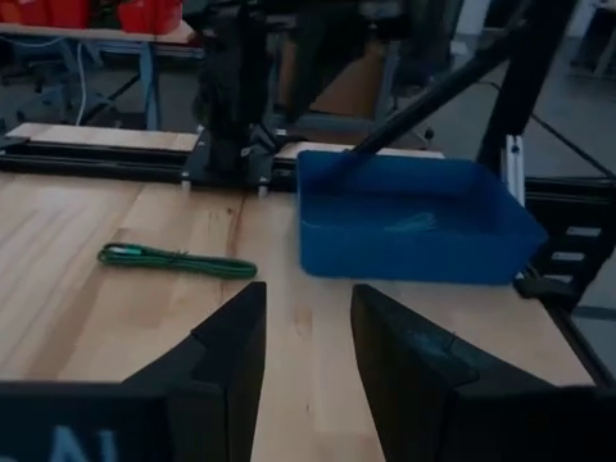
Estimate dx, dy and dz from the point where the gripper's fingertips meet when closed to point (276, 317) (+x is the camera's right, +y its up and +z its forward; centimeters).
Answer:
(-3.2, -6.2, 28.4)

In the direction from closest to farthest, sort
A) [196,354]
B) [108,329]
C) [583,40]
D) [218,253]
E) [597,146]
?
[196,354]
[108,329]
[218,253]
[597,146]
[583,40]

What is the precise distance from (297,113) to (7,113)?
3.42 metres

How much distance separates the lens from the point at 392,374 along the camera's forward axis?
8.0 cm

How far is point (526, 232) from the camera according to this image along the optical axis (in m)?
0.46

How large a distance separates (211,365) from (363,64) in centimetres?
213.1

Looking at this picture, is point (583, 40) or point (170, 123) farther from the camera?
point (583, 40)

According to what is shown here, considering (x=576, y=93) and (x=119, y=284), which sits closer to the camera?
(x=119, y=284)

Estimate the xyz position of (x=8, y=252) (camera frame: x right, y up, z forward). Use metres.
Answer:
(-0.328, -0.023, 0.428)

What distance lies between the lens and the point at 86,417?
1.27 inches

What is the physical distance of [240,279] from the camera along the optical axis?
43.3cm

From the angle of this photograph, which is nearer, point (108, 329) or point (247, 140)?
point (108, 329)

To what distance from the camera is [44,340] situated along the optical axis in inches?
13.38

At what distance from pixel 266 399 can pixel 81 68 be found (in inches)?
118.95

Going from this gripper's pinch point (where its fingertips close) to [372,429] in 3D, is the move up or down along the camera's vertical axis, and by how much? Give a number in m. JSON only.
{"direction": "down", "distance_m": 0.128}

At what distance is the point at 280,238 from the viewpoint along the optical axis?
50.2 centimetres

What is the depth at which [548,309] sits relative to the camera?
17.52 inches

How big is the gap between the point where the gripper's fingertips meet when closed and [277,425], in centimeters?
23.2

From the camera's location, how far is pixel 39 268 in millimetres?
413

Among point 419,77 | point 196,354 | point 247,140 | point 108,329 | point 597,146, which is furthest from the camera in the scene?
point 597,146

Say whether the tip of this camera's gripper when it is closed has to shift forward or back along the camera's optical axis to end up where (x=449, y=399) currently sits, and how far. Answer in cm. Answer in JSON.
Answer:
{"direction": "back", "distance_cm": 4.9}

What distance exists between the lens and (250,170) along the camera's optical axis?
1.920 ft

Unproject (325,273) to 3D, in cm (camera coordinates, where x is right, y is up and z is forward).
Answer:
(1.7, -4.6, 44.8)

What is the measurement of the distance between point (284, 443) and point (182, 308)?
0.525 feet

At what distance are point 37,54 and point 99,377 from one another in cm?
326.5

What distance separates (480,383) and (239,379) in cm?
3.6

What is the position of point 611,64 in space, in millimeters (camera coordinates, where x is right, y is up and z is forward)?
(3252, 1787, 4700)
